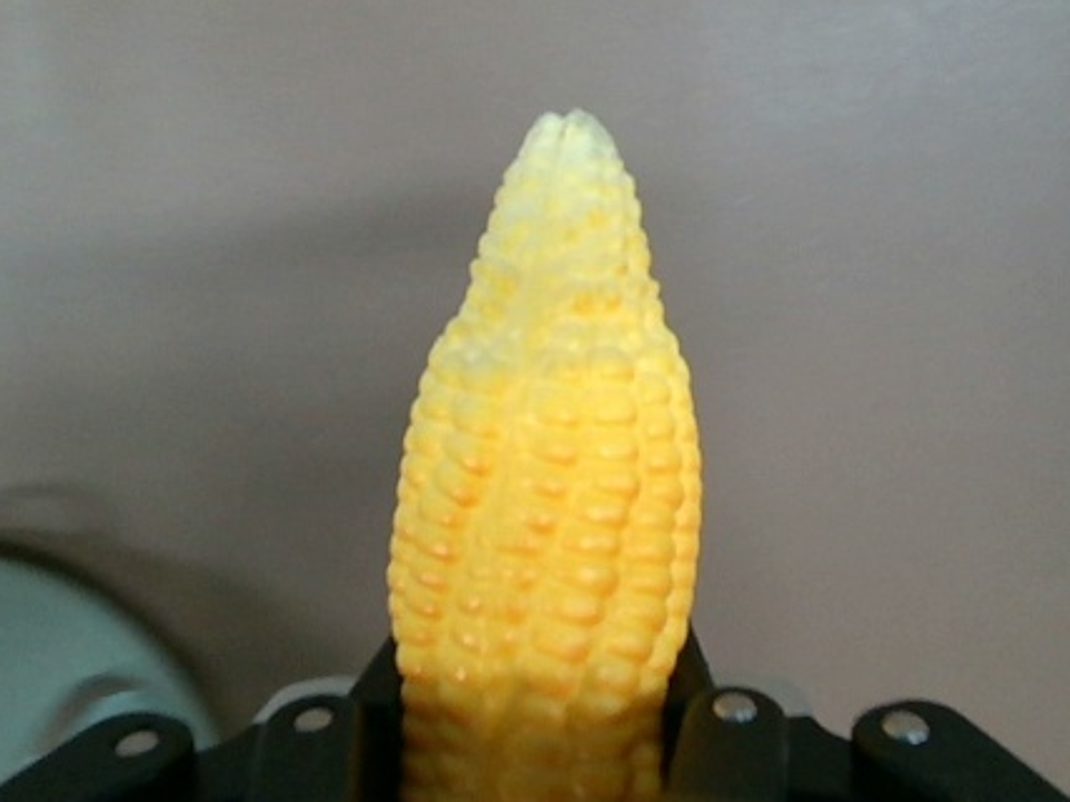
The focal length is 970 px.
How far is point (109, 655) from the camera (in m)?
0.412
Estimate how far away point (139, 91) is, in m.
0.406
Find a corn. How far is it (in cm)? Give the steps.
Location: (545, 530)
Opposite edges: (399, 488), (697, 488)
Size in the image = 697 - 399 = 298 px
True size ≈ 3.8 cm
Distance from the camera = focal length × true size / size in the image = 970 × 3.8 / 298 = 12.4 cm
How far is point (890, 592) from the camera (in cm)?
43.3
